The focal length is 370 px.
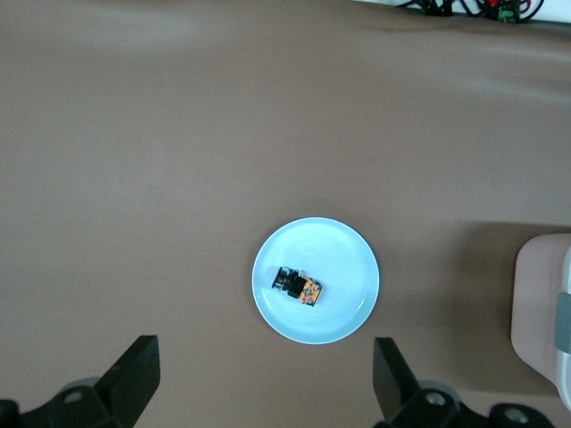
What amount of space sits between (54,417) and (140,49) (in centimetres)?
57.1

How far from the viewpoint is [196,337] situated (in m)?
0.55

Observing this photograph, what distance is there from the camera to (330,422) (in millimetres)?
545

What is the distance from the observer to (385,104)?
1.802ft

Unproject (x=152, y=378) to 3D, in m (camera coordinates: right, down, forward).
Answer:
(-0.053, 0.066, 0.145)

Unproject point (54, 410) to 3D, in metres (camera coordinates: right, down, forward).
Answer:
(-0.063, 0.054, 0.099)

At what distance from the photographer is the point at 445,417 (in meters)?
0.10

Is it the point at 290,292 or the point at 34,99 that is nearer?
the point at 290,292

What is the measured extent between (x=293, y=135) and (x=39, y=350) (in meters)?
0.51

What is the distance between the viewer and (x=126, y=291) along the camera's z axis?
550 mm

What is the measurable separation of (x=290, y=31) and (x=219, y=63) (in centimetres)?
11.7

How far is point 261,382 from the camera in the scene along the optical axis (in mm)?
547

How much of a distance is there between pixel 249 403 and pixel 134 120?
0.46m

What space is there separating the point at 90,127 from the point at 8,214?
0.598 ft

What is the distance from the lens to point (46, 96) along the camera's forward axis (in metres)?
0.55

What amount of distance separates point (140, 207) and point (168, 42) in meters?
0.25

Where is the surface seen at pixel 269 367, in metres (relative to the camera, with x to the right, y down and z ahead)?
(-0.024, 0.232, 0.547)

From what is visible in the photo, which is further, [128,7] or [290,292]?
[128,7]

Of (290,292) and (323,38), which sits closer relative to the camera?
(290,292)

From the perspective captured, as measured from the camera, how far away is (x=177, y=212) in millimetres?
551

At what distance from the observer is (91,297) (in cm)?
55.0
